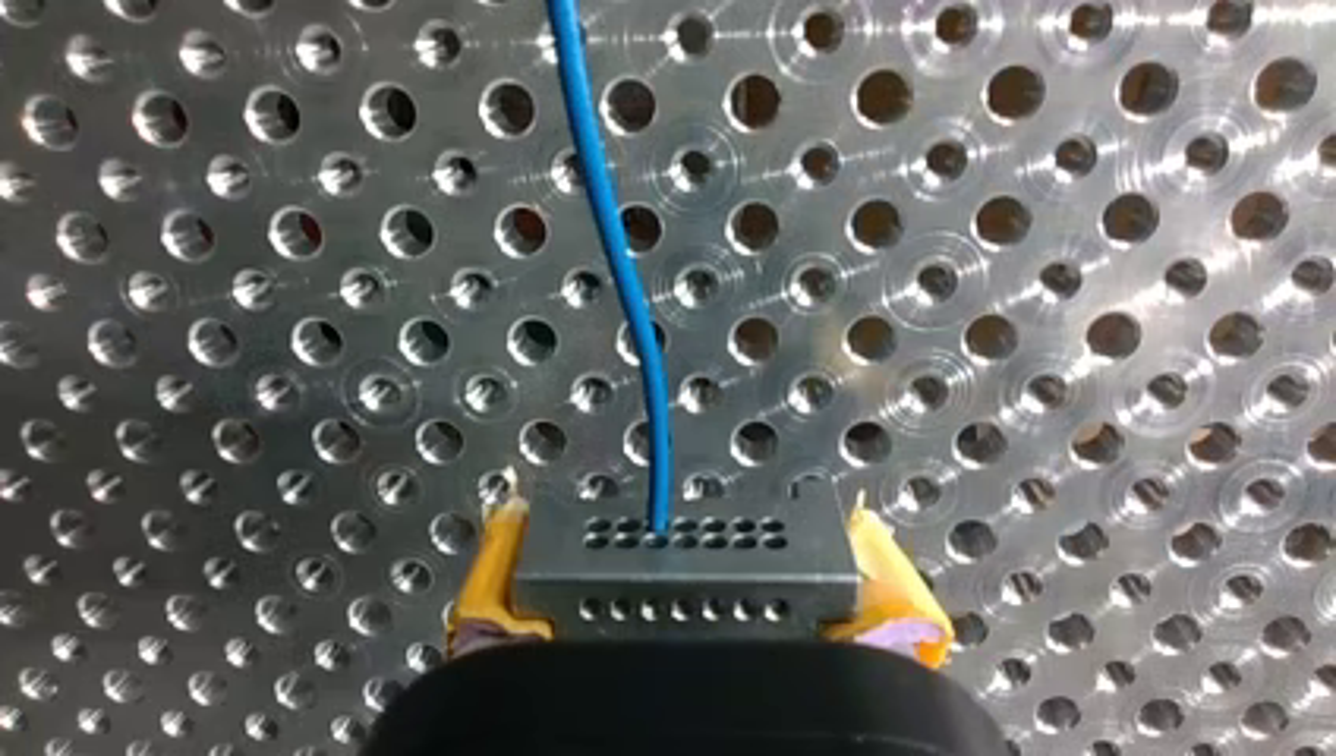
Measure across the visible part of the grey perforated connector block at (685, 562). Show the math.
True size ≈ 4.3 cm
Edges: (521, 562), (852, 562)
Apparent size = 852 − 521 = 331 px
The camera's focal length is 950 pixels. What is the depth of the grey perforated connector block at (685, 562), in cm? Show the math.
Distance = focal length × true size ÷ apparent size = 950 × 4.3 ÷ 331 = 12.3 cm
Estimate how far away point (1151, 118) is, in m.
0.149
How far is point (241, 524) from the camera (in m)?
0.193
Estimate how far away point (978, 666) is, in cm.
19.1
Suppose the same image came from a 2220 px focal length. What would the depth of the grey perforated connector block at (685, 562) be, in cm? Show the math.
Distance = focal length × true size ÷ apparent size = 2220 × 4.3 ÷ 331 = 28.8 cm
